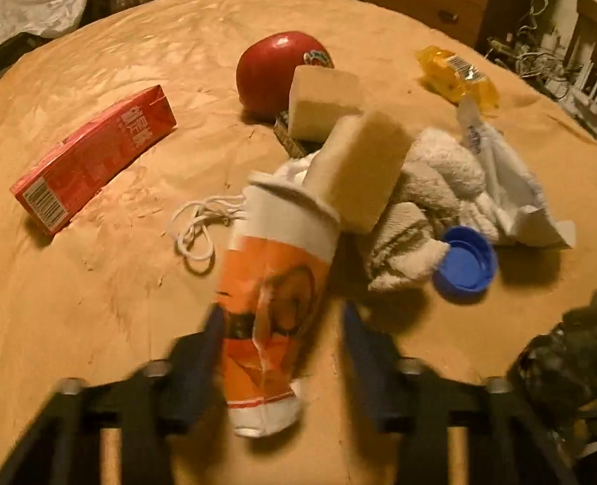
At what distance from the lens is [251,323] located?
0.306ft

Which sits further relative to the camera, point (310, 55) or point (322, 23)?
point (322, 23)

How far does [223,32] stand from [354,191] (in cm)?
45.6

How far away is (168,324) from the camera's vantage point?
0.122 m

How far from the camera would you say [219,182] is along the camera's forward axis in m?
0.169

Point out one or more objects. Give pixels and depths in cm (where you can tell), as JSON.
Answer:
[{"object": "white string", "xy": [199, 228]}, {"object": "red round tin", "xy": [273, 69], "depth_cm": 17.3}, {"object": "tan round table", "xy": [38, 307], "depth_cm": 11.6}, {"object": "red carton", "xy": [96, 155], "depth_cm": 15.6}]

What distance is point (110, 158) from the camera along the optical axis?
16.4cm

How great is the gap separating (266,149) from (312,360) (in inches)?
5.12

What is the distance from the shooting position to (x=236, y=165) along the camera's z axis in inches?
6.96

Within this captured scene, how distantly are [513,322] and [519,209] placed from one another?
0.064m

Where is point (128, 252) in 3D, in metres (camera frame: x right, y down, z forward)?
(-0.089, 0.005, 0.140)

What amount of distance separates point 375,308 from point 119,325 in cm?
12.0

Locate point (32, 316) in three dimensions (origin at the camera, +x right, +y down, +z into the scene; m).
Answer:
(-0.145, 0.042, 0.112)

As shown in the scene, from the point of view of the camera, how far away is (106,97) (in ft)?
0.847

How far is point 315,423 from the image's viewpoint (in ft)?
0.340

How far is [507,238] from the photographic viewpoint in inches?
5.96

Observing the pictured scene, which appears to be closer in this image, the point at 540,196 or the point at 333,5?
the point at 540,196

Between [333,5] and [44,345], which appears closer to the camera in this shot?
[44,345]
